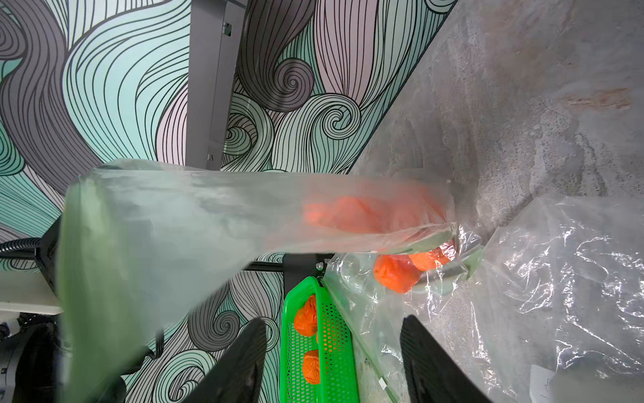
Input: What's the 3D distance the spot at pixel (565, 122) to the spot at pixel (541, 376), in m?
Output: 0.246 m
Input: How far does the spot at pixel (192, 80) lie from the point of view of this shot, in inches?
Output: 13.0 in
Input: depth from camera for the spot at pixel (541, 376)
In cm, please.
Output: 22.5 cm
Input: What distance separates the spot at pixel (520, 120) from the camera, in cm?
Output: 28.1 cm
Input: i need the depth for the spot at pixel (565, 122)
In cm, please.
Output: 24.2 cm
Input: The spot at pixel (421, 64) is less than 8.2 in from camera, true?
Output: no
